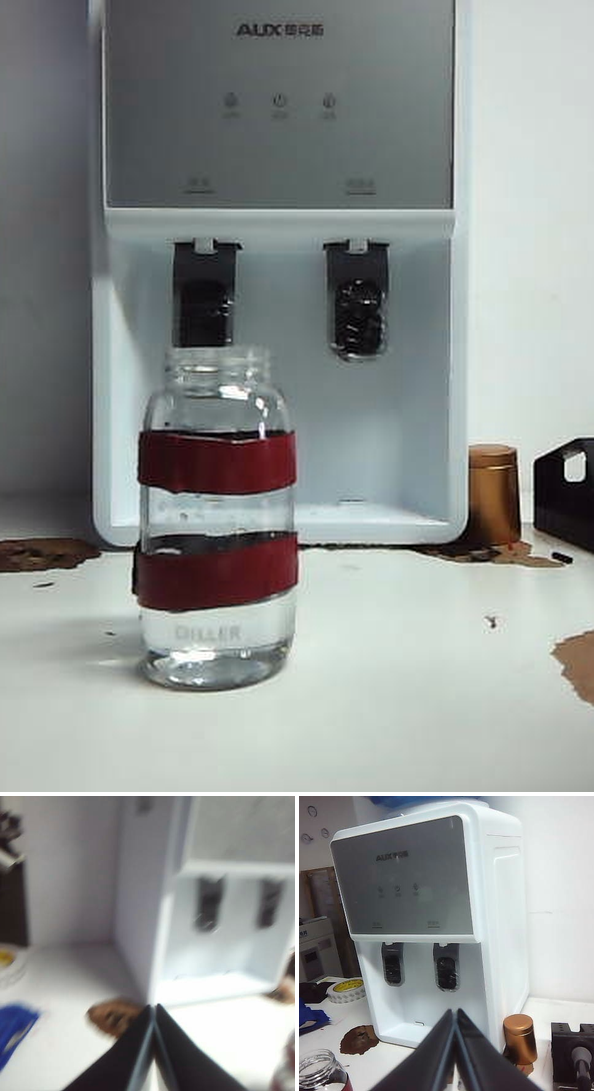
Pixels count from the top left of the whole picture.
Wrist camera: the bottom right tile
distance camera the bottle seen at (316, 1073)
Use meters. Number only.
=> 0.30
Along the viewing direction, how far away is the dispenser seen at (434, 876), in meters? Number only.
=> 0.36
Pixel (494, 899) is how far from the camera, in meters? Number only.
=> 0.40
For pixel (329, 878) and pixel (345, 879), how much farther from the camera is the first, in meters? Number only.
=> 1.61
which of pixel (477, 821) and pixel (567, 830) does the camera see from farther away
=> pixel (567, 830)
Need the closer of pixel (516, 1033) and pixel (557, 823) to the camera.
=> pixel (516, 1033)
Q: distance between the bottle seen at (316, 1073) and pixel (329, 878), in meters? Number only.
=> 1.98
